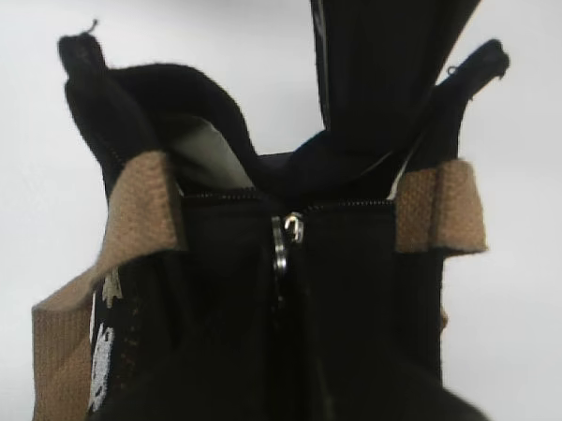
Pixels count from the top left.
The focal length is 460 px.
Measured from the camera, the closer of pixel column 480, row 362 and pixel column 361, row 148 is pixel column 361, row 148.
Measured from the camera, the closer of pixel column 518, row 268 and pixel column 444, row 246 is pixel column 444, row 246.
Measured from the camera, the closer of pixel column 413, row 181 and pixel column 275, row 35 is pixel column 413, row 181.
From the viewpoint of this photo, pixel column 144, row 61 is 33.6 centimetres away.
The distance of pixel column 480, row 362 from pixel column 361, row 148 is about 25.6 centimetres.
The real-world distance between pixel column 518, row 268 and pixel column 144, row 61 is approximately 32.5 centimetres.
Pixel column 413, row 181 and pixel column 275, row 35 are 26.6 centimetres apart.
